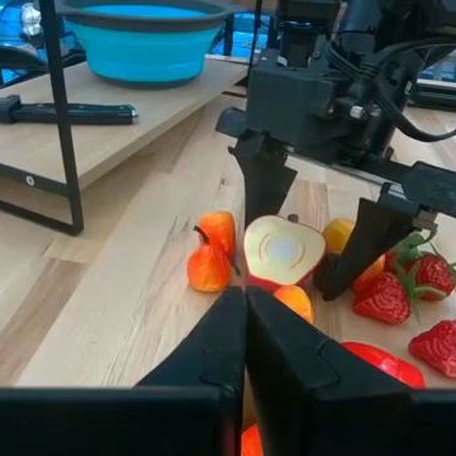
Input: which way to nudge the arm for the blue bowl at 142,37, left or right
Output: Left.
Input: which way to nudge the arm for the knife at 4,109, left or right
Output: Left.
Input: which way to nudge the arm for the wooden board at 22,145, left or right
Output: Left.
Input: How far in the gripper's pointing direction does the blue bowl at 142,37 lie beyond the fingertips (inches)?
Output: 14.6 in.
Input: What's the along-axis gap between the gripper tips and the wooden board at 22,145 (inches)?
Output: 10.0 in.
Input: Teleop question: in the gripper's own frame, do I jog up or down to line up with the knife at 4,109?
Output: Up.
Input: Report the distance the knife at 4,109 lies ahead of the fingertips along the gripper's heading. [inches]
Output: 11.6 in.
